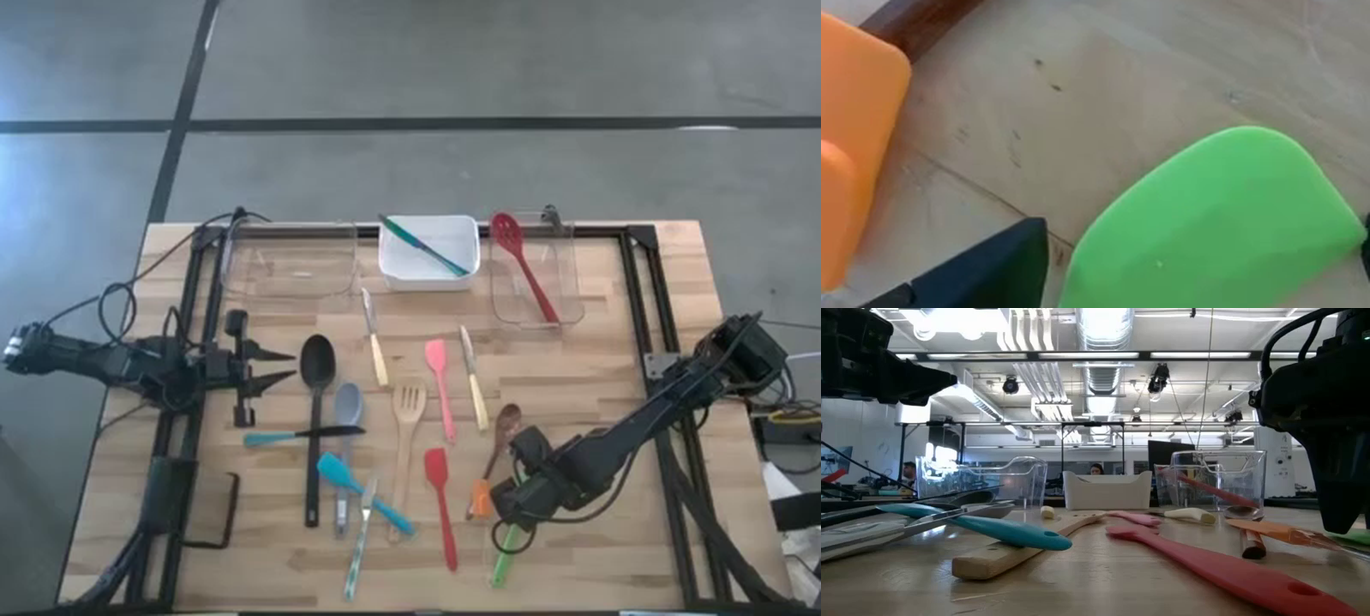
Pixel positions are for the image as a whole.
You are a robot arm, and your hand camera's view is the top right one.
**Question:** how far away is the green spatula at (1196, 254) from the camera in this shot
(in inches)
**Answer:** Estimated at 3.8in.

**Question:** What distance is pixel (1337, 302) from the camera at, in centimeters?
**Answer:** About 9.4cm.

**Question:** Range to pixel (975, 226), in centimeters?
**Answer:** I'd say 10.8cm.

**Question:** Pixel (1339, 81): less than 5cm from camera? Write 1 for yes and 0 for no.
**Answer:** 0

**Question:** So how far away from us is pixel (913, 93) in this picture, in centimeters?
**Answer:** It's roughly 10.4cm from the lens.

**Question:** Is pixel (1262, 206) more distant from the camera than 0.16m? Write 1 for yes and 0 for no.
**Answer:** 0

